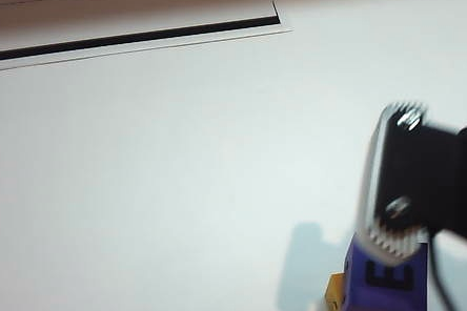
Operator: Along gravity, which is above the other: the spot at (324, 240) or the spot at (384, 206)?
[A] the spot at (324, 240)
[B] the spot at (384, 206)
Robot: [B]
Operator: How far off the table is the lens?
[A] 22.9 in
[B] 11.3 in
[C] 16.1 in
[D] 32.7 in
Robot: [C]
